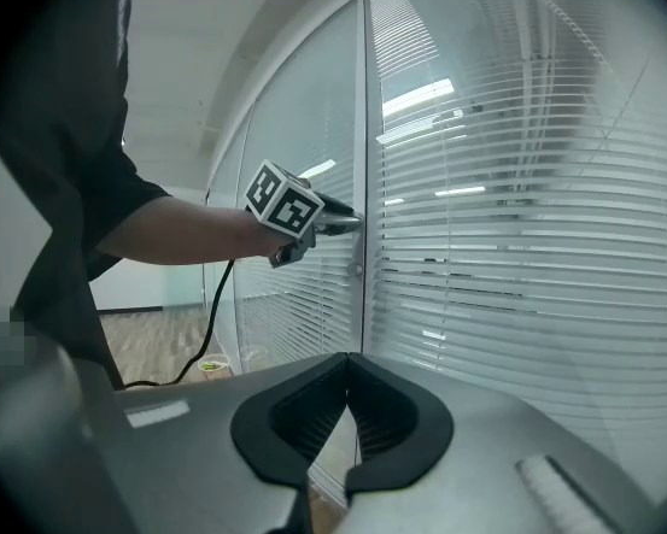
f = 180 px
Of the point at (328,258) and the point at (489,222), which lies nearer to the camera? Use a full sentence.
Depth-wise, of the point at (328,258) and the point at (489,222), the nearer is the point at (489,222).
What is the distance between the camera and the point at (303,223) (inches)? No need to be exact. Use a full sentence.
The point at (303,223) is at a depth of 10 inches.
Checking: how far is the point at (316,291) from my camera right now (inches)? No need to be exact. Use a full sentence.
The picture puts the point at (316,291) at a depth of 18 inches.
What's the camera's distance to the point at (357,286) (inches)? No need to be exact. Use a full sentence.
The range from the camera to the point at (357,286) is 14 inches.
What's the spatial distance between the point at (489,222) and the point at (246,117) (inches)? No need to be exact. Use a full sentence.
A straight line from the point at (489,222) to the point at (246,117) would be 65 inches long.
Please determine how far apart the point at (316,291) and the point at (303,223) are. Report lengths in inches. No need to be exact. Use a full sentence.
The actual distance between the point at (316,291) and the point at (303,223) is close to 9 inches.
